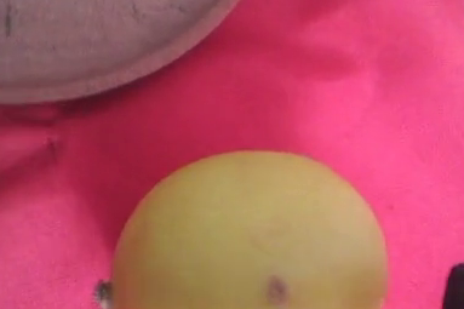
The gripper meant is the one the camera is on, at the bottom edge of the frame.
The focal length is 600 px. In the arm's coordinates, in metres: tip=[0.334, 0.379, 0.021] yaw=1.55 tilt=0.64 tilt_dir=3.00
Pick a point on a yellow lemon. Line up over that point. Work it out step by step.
Yellow lemon: pixel (252, 273)
Spot straight below the gripper: (210, 297)
Gap right in the picture ≈ 0.007 m
Gap up in the picture ≈ 0.004 m
Picture right, in the arm's axes = (cos(yaw), sin(yaw)) = (cos(1.55), sin(1.55)) = (0.021, 1.000)
Picture up, in the arm's axes = (-sin(yaw), cos(yaw)) = (-1.000, 0.021)
Move = gap right · picture right + gap up · picture up = 0.007 · (0.021, 1.000) + 0.004 · (-1.000, 0.021) = (-0.004, 0.007) m
Target = tip + move = (0.334, 0.379) + (-0.004, 0.007) = (0.330, 0.386) m
Distance to move = √((-0.004)² + 0.007²) = 0.008 m
Lined up before the move (within 0.02 m)? 0.008 < 0.02, so yes
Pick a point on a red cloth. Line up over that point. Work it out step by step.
Red cloth: pixel (361, 53)
Spot straight below the gripper: (210, 297)
Gap right in the picture ≈ 0.049 m
Gap up in the picture ≈ 0.073 m
Picture right, in the arm's axes = (cos(yaw), sin(yaw)) = (cos(1.55), sin(1.55)) = (0.021, 1.000)
Picture up, in the arm's axes = (-sin(yaw), cos(yaw)) = (-1.000, 0.021)
Move = gap right · picture right + gap up · picture up = 0.049 · (0.021, 1.000) + 0.073 · (-1.000, 0.021) = (-0.072, 0.051) m
Target = tip + move = (0.334, 0.379) + (-0.072, 0.051) = (0.262, 0.430) m
Distance to move = √((-0.072)² + 0.051²) = 0.088 m
Lined up before the move (within 0.02 m)? 0.088 ≥ 0.02, so no
